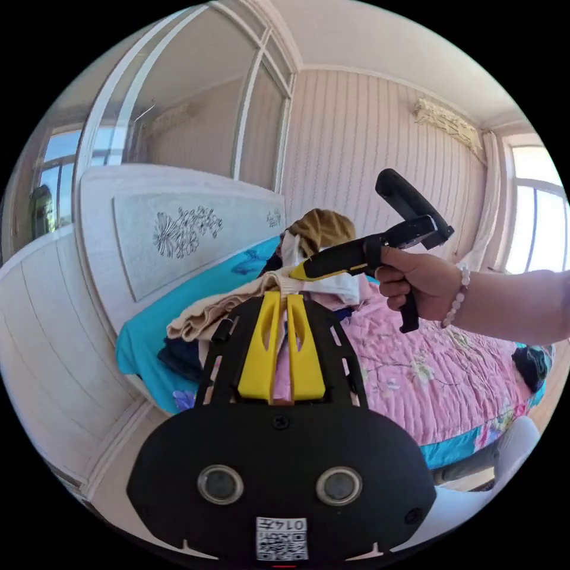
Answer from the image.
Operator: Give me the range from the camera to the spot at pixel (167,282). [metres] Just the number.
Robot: 0.61
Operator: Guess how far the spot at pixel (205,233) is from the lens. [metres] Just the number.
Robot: 0.78
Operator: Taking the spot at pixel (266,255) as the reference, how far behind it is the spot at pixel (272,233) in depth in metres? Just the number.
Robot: 0.45
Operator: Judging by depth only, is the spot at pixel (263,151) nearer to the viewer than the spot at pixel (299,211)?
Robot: Yes
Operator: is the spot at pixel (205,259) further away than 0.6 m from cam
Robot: Yes
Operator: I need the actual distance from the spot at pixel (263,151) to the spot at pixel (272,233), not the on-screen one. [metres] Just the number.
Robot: 0.88
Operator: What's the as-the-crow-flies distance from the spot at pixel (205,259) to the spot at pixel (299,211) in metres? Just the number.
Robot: 1.62
